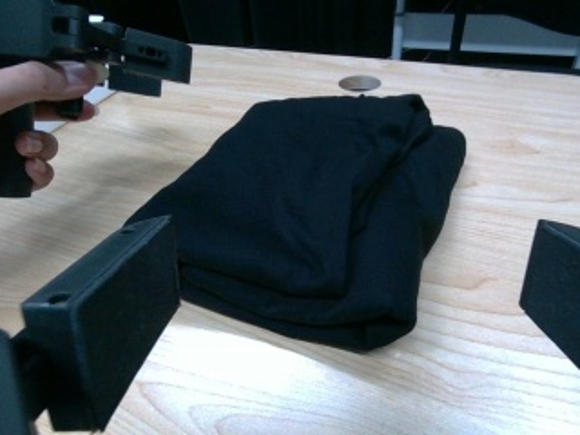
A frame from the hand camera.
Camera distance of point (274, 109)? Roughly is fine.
About 33 centimetres.
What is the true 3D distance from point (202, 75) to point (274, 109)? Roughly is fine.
About 23 centimetres.
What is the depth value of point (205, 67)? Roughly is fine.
About 53 centimetres.
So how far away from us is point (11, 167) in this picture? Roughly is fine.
About 24 centimetres.
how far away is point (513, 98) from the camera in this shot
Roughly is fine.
About 39 centimetres.
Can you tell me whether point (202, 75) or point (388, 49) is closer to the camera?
Point (202, 75).
